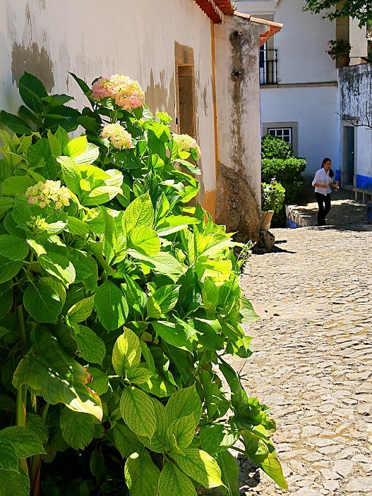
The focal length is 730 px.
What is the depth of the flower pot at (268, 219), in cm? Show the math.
Edges: (268, 210), (266, 230)
Real size: about 30.1 cm
Size in the image = sqrt((268 - 266)^2 + (230 - 210)^2) = 20 px
Distance = focal length * real size / size in the image = 730 * 30.1 / 20 = 1098.7 cm
